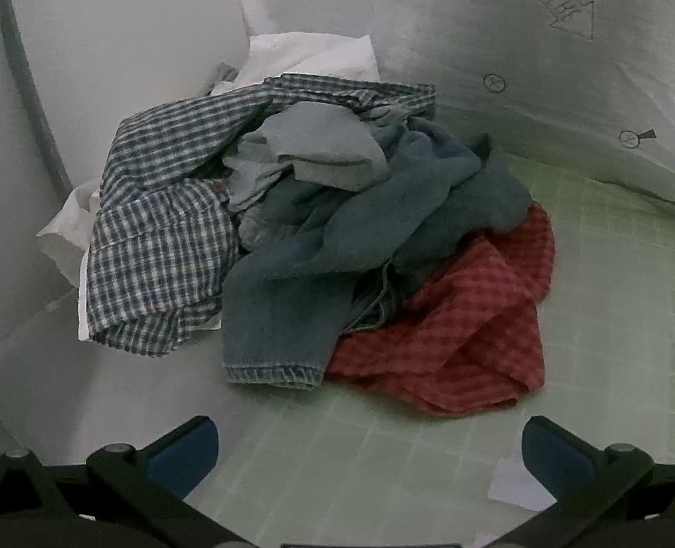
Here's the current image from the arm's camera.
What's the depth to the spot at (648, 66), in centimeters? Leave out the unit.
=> 40.9
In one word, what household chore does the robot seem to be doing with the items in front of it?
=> Laundry
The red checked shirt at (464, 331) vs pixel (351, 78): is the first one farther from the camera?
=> no
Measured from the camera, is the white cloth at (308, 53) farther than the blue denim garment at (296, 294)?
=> yes
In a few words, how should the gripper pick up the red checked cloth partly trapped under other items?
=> Pinch a free edge, pull gently
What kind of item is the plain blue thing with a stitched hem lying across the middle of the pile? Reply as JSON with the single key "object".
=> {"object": "denim garment"}
